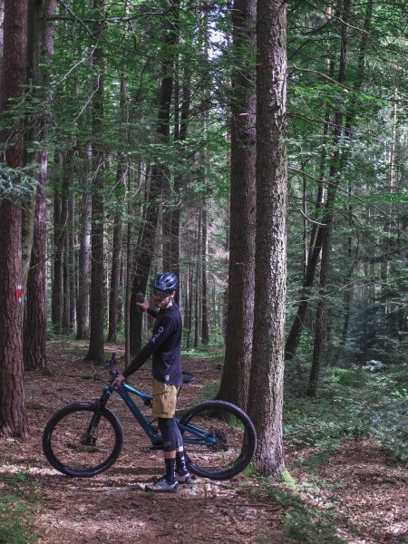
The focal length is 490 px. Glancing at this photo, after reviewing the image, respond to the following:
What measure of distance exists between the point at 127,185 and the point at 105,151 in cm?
237

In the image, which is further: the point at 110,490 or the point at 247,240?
the point at 247,240

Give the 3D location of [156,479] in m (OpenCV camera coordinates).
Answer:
(-0.51, 2.21, 5.23)

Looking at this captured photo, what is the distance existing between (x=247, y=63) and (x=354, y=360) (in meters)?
16.4

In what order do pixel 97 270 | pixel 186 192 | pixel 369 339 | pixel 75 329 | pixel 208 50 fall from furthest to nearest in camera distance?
1. pixel 75 329
2. pixel 369 339
3. pixel 97 270
4. pixel 186 192
5. pixel 208 50

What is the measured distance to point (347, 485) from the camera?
21.3ft

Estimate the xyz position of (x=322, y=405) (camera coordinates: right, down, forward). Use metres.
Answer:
(2.78, 3.14, 11.52)

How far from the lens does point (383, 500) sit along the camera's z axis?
19.7 ft

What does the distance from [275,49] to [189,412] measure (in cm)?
410

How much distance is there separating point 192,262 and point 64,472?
1400 centimetres

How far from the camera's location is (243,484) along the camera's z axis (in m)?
5.16

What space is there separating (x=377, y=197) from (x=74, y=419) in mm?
8167

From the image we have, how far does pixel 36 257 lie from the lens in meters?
10.7

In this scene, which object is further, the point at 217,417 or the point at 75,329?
the point at 75,329

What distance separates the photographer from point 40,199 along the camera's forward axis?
10719mm

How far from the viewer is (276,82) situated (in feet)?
17.7

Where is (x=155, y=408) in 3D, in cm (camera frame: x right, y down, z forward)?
(-49, 137, 491)

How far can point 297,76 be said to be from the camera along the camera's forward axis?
9758mm

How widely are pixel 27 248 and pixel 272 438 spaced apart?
403 cm

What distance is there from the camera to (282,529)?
13.9ft

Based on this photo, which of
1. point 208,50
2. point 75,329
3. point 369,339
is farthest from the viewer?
point 75,329

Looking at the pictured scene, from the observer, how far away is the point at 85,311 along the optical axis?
20.1m

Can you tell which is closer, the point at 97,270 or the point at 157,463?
the point at 157,463
